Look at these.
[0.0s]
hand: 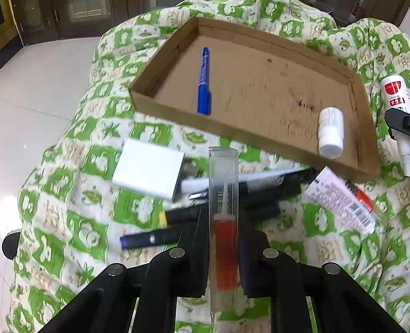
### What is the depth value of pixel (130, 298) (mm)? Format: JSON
{"result_mm": 65}

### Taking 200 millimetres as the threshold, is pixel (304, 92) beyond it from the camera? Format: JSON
{"result": true}

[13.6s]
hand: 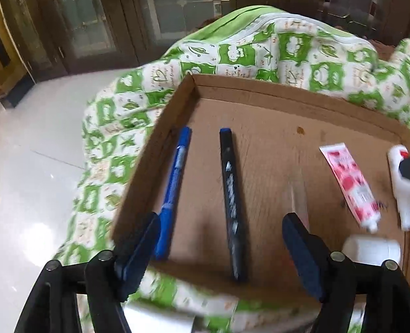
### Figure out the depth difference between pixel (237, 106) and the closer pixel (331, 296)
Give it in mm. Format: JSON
{"result_mm": 192}

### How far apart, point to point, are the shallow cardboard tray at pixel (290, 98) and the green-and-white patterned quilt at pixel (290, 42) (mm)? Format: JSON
{"result_mm": 69}

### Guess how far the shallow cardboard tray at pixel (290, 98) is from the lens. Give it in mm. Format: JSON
{"result_mm": 210}

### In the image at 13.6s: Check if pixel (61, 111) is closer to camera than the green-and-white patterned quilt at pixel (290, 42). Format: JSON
{"result": false}

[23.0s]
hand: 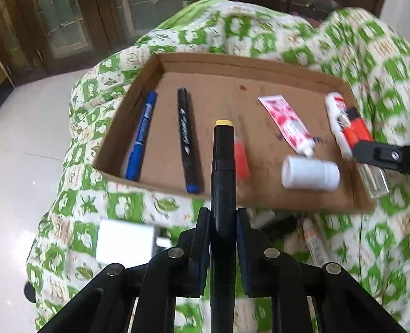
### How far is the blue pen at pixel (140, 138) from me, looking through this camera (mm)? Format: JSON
{"result_mm": 233}

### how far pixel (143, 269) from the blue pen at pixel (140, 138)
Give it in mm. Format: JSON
{"result_mm": 183}

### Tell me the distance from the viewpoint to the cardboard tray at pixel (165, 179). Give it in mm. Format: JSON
{"result_mm": 216}

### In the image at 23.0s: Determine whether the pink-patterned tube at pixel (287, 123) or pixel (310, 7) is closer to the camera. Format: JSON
{"result": "pink-patterned tube at pixel (287, 123)"}

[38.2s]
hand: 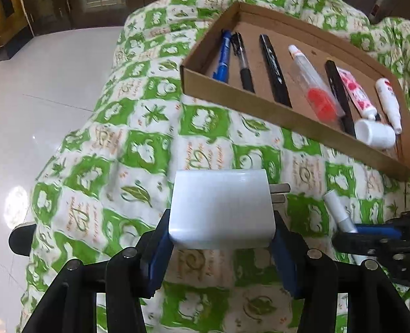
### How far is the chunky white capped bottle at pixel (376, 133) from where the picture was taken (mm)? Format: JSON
{"result_mm": 156}

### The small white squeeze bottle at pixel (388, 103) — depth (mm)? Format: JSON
{"result_mm": 192}

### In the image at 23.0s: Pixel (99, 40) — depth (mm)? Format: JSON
{"result_mm": 1058}

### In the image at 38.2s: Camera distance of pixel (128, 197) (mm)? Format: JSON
{"result_mm": 139}

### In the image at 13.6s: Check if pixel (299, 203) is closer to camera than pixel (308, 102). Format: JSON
{"result": true}

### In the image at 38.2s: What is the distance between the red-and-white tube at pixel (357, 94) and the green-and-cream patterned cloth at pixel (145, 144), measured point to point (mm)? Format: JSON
{"result_mm": 261}

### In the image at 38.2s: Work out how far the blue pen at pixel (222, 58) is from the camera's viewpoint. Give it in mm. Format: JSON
{"result_mm": 207}

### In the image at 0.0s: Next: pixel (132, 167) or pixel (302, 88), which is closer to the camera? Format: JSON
{"result": "pixel (132, 167)"}

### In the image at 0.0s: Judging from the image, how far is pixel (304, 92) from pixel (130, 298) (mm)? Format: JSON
{"result_mm": 307}

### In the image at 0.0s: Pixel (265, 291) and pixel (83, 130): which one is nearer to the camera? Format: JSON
{"result": "pixel (265, 291)"}

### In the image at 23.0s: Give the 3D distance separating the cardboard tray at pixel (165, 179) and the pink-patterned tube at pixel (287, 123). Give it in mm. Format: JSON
{"result_mm": 154}

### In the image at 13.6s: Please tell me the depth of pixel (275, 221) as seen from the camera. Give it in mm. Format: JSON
{"result_mm": 169}

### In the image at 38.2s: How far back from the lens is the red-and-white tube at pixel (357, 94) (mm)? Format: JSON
{"result_mm": 195}

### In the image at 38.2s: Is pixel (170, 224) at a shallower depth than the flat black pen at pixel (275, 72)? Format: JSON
{"result": true}

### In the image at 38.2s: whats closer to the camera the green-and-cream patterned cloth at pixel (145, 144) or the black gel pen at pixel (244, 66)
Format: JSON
{"result": "green-and-cream patterned cloth"}

